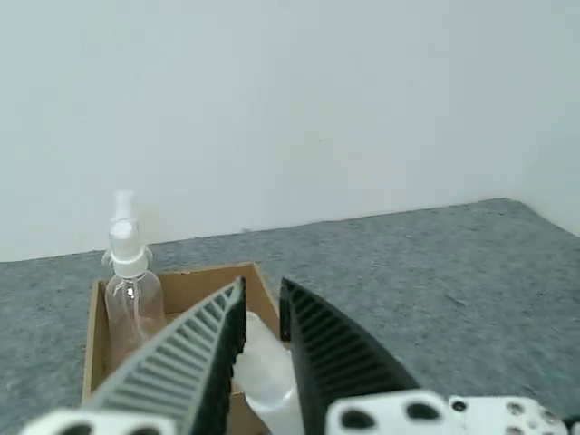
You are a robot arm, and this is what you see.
1. How far apart are the spot at (227, 326) and the spot at (262, 229) in real space, point to point?
a) 22.2 inches b) 42.4 inches c) 80.9 inches d) 11.6 inches
a
2. Compute the norm of the vector from the spot at (82, 36) to the spot at (375, 294).
a) 11.5 inches b) 18.5 inches
b
3. Report the depth value at the spot at (564, 178).
a) 29.9 inches b) 45.4 inches c) 19.7 inches
a
4. depth from camera for the spot at (375, 294)
a) 118.5 inches b) 38.7 inches c) 22.2 inches d) 67.7 inches
c
5. Give the depth of the spot at (391, 228) relative to the camera.
a) 27.3 inches b) 48.3 inches
a
6. Is the spot at (262, 229) at less than 49 inches from the camera?
a) No b) Yes
b
